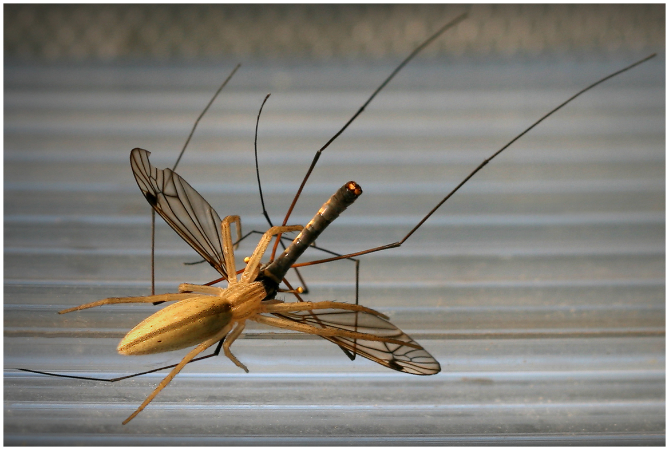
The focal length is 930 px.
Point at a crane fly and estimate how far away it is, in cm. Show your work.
Pixel: (260, 277)
Opposite edges: (30, 371), (648, 57)
Apparent size = √((648 − 30)² + (371 − 57)²) = 693 px
Real size ≈ 5.8 cm
Depth = focal length × real size / apparent size = 930 × 5.8 / 693 = 7.8 cm
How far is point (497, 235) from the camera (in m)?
0.093
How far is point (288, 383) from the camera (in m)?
0.083
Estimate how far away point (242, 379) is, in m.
0.082
